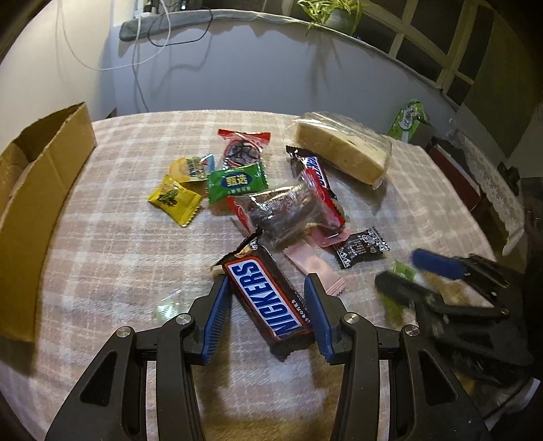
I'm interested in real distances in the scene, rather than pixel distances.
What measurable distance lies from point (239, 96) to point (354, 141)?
573 millimetres

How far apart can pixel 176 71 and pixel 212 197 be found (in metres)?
0.629

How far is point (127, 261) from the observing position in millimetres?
122

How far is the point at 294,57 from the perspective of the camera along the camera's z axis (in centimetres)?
51.2

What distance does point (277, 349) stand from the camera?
0.109 meters

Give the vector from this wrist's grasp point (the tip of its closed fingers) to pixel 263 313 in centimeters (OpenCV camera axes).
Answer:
(-0.2, 1.0, -3.1)

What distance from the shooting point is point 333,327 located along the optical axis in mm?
71

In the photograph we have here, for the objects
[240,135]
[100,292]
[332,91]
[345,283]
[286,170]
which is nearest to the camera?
[100,292]

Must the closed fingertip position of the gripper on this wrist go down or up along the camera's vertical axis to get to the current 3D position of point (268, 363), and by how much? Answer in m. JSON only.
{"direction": "down", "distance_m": 0.046}

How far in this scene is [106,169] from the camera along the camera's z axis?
16.8cm

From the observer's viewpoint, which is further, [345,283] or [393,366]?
[345,283]

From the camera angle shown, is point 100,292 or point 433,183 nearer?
point 100,292

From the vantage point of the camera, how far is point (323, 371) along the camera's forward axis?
10.3cm

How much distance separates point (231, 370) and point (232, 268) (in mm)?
61

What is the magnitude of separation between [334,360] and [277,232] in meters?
0.088

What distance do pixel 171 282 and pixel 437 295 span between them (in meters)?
0.166

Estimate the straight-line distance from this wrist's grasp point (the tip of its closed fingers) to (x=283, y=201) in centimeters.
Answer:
5.2

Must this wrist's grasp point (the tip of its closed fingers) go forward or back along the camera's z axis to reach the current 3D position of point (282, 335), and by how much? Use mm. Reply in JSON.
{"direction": "back", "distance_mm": 34}

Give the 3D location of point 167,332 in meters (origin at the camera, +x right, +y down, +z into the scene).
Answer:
(-0.038, 0.040, 0.065)

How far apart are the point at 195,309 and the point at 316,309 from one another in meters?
0.054

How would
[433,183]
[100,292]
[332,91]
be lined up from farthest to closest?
[332,91]
[433,183]
[100,292]

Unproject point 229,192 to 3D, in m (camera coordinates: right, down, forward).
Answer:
(-0.028, -0.024, 0.152)

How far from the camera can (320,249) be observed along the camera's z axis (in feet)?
0.520

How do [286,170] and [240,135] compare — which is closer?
[240,135]

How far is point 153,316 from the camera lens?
106mm

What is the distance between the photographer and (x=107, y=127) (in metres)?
0.213

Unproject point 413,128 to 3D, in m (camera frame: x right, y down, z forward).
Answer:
(0.600, -0.401, 0.638)
